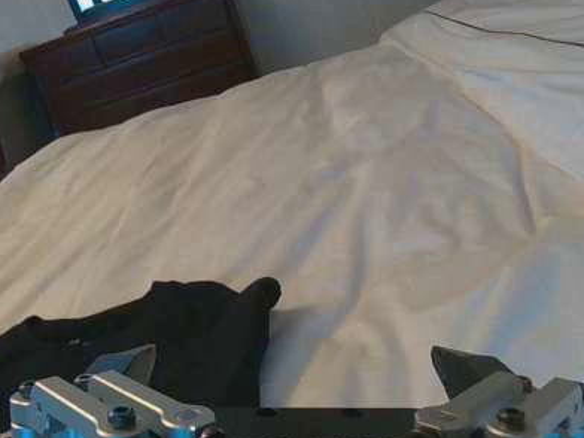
Estimate how far from the lens the spot at pixel column 356, row 377 is.

Approx. 481 millimeters

Given the spot at pixel column 449, row 334 and the spot at pixel column 303, row 175, return the one closer to the camera.

The spot at pixel column 449, row 334

Give me the range from the camera to the fabric @ column 304, row 376. Not visible? Then just say "NOT_FOUND".

Approx. 500 millimeters

